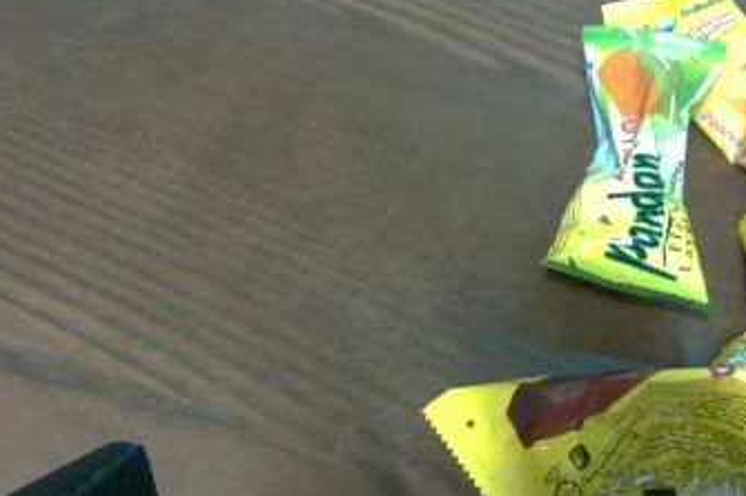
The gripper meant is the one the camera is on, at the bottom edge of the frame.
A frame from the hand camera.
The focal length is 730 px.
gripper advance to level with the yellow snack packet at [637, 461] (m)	0.07
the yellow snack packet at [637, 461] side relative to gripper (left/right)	right
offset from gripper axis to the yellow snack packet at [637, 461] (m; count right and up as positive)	[0.04, -0.06]
